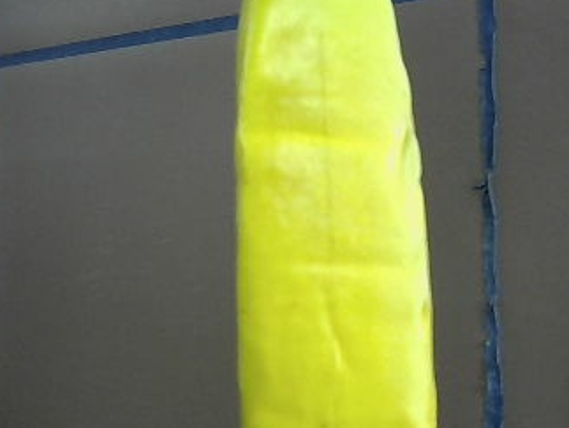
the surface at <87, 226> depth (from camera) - 56.4 cm
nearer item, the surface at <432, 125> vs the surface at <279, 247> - the surface at <279, 247>
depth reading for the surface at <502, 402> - 41.4 cm
